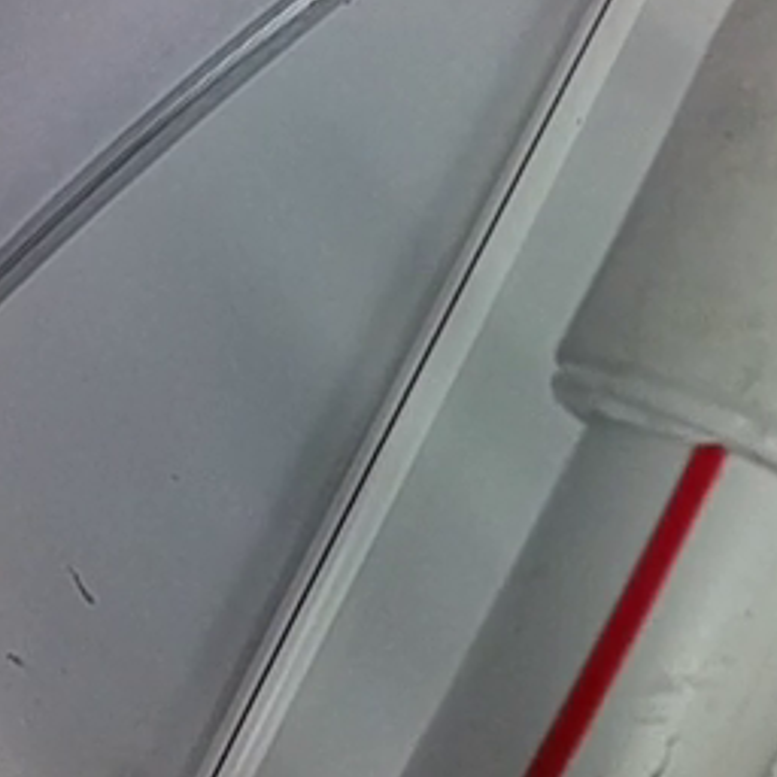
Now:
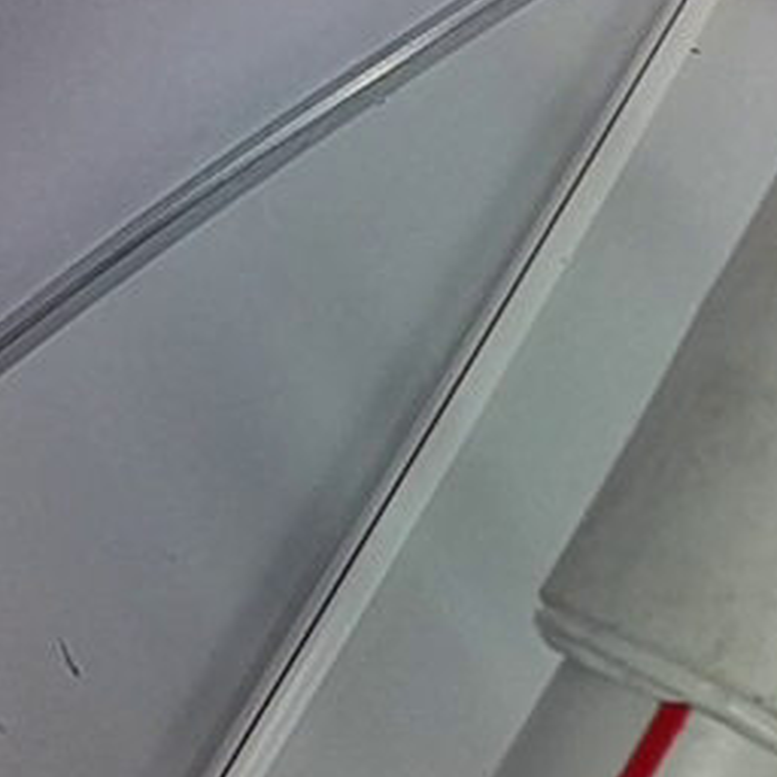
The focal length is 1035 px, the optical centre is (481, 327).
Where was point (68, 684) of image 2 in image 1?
[84, 612]
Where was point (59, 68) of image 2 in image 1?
[20, 0]
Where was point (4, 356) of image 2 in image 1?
out of view
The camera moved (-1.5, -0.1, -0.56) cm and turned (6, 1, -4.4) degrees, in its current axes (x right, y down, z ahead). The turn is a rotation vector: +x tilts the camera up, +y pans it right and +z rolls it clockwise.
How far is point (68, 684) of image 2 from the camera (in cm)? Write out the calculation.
In image 1: (84, 612)
Lens distortion: too large to triangulate
Estimated depth ≈ 49.9 cm
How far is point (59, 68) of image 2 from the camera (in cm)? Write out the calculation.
In image 1: (20, 0)
Lens distortion: too large to triangulate
Estimated depth ≈ 52.2 cm
